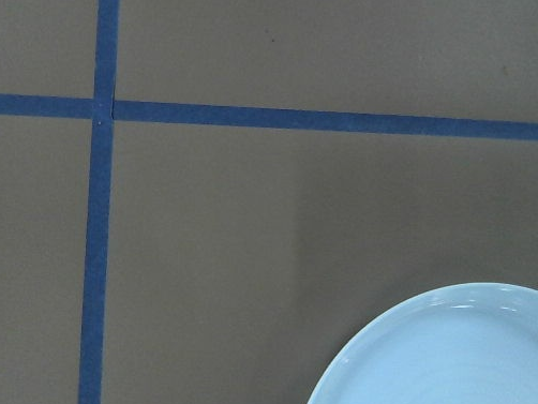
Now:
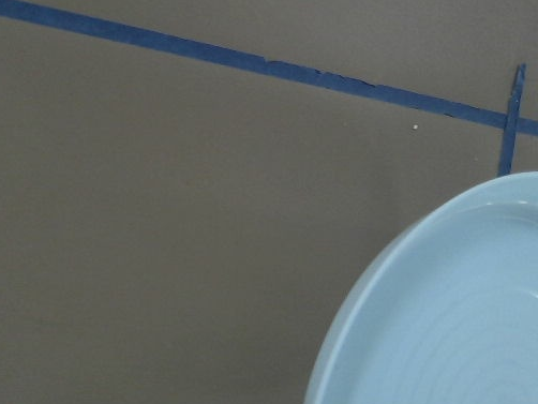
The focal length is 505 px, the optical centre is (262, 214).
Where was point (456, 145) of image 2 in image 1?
out of view
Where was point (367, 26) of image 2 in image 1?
out of view
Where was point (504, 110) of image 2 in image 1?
out of view
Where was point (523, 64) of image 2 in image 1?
out of view
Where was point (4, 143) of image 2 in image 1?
[327, 251]
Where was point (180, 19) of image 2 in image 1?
[468, 102]
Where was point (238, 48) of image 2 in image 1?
[527, 120]
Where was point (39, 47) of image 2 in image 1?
[345, 153]
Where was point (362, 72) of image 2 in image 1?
out of view
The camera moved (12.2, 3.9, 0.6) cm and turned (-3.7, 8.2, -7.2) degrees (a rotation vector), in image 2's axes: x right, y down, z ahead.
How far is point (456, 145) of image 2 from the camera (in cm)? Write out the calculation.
Same point in image 1: out of view, so can't triangulate
Depth ≈ 31.3 cm
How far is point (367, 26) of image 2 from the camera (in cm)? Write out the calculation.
Same point in image 1: out of view, so can't triangulate
Depth ≈ 29.7 cm
